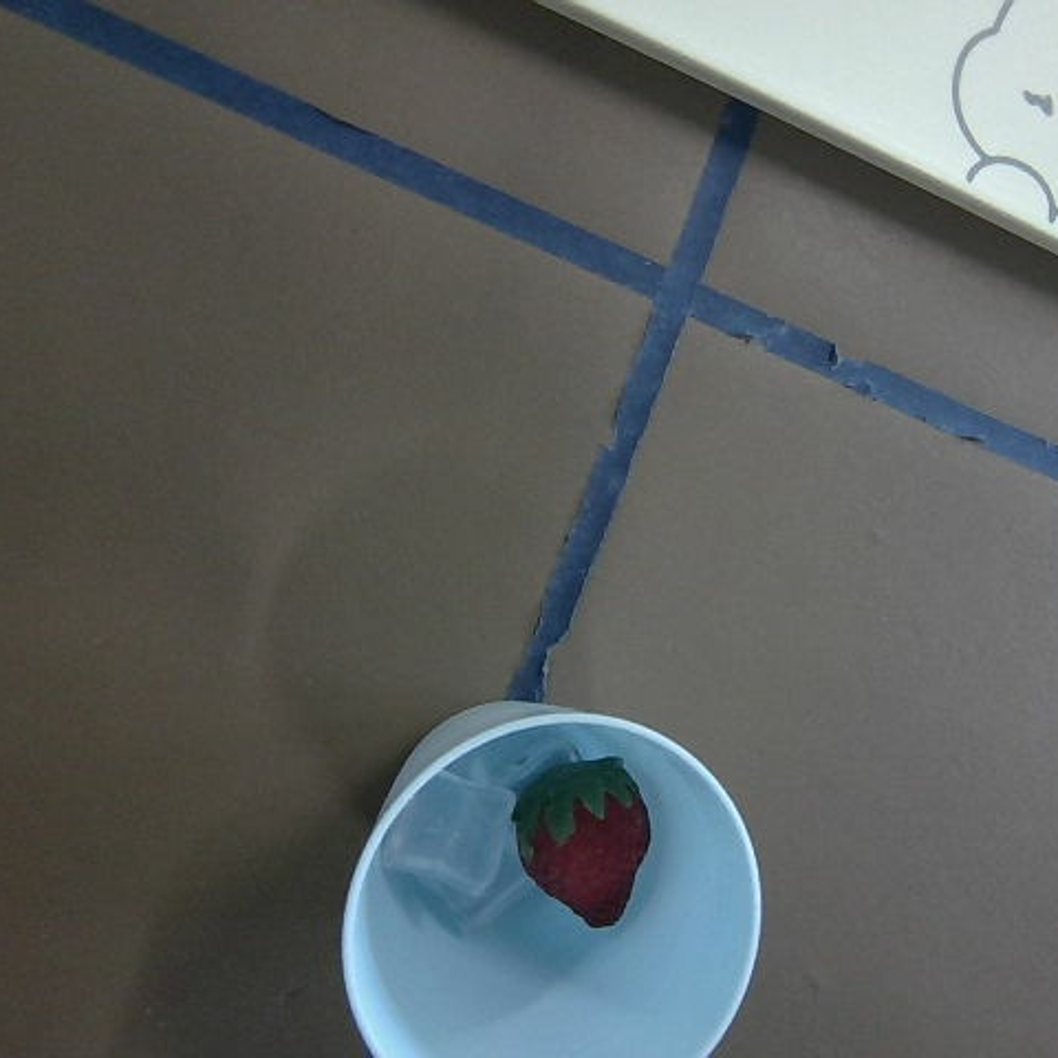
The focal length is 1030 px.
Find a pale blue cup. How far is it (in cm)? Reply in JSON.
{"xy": [541, 986], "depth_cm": 23.0}
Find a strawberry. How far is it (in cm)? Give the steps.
Pixel: (578, 816)
Edges: (569, 763), (601, 923)
Size in pixels = √((601 − 569)² + (923 − 763)²) = 163 px
Real size ≈ 3.8 cm
Depth = focal length × real size / size in pixels = 1030 × 3.8 / 163 = 24.0 cm
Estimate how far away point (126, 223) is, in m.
0.245
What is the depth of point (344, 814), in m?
0.255
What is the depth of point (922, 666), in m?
0.294
